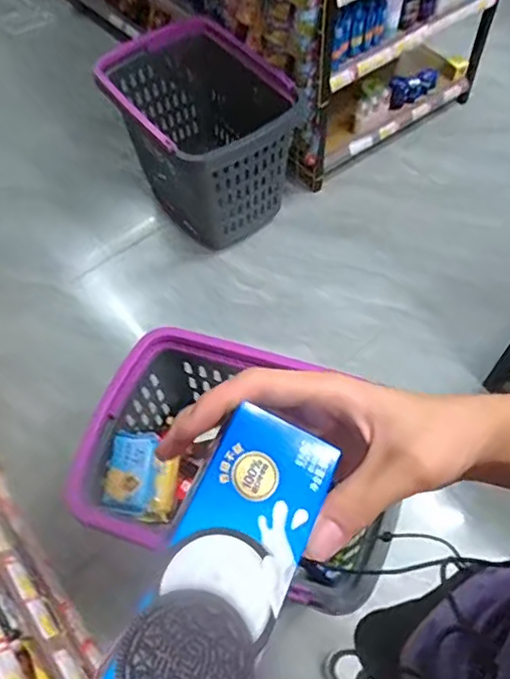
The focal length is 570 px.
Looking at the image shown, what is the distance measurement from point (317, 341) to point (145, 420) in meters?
0.701

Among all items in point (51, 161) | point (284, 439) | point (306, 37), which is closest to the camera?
point (284, 439)

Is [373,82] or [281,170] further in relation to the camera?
[373,82]

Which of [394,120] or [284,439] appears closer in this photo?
[284,439]

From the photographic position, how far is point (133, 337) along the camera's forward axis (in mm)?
1871

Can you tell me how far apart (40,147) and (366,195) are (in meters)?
1.362

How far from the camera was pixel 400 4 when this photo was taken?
68.14 inches

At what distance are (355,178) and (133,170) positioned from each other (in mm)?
844

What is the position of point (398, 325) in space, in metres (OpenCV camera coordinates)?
(0.457, -0.045, 1.802)

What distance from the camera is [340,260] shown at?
196.0 cm

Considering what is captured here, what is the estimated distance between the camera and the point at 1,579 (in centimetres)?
104.6

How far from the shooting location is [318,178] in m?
2.010

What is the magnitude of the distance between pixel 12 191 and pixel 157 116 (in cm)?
62.1

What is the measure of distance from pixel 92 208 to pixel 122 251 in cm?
20.2

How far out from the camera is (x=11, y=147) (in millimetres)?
2376

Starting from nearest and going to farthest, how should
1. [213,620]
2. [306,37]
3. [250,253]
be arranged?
[213,620], [306,37], [250,253]

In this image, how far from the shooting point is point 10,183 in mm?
2178

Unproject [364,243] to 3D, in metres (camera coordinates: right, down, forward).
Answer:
(0.388, -0.340, 1.990)

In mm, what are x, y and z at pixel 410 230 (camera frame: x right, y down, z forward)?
(567, -400, 2061)

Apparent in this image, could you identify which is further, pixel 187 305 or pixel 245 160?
pixel 187 305

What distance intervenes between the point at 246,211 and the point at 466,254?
81.7 cm

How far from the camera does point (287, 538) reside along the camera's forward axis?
0.246 m

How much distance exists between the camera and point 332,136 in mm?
2003
